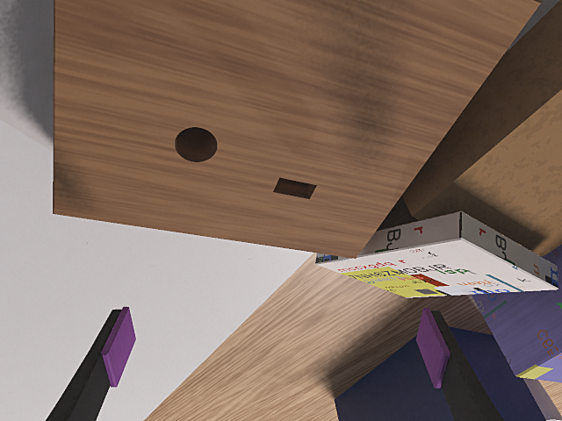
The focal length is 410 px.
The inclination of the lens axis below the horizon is 45°.
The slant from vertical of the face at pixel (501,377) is 0°.
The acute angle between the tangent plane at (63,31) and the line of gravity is 90°.
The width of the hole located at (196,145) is 12 mm.
